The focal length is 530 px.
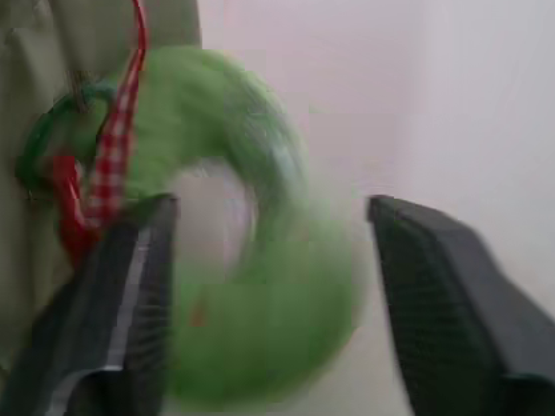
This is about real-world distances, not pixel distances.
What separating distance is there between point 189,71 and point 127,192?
3.0cm

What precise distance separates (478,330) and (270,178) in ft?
0.16

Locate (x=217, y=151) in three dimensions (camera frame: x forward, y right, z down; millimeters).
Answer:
(112, -13, -12)

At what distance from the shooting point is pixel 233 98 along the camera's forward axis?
0.11 meters

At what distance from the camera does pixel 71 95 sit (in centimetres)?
10.2

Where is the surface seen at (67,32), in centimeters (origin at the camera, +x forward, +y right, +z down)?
(10.0, -4.2, -3.5)

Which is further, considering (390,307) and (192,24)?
(192,24)

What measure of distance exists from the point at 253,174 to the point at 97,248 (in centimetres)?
4.3

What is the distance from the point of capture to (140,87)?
0.349ft

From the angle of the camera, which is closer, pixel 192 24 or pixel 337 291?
pixel 337 291

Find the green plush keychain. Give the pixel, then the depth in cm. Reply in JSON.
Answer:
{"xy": [257, 298], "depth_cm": 9.5}

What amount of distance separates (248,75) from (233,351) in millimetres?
57

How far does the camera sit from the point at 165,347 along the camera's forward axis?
0.250 ft

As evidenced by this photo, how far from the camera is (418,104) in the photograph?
15.8cm

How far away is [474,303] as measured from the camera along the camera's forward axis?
68mm

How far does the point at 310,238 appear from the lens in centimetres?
10.0

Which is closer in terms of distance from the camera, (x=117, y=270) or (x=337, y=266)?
(x=117, y=270)

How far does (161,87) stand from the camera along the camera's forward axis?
4.23 inches
